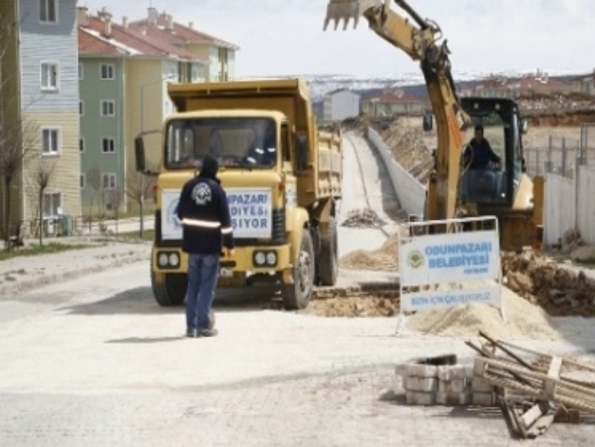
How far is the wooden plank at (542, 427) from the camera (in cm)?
1046.5
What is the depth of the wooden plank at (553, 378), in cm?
1085.2
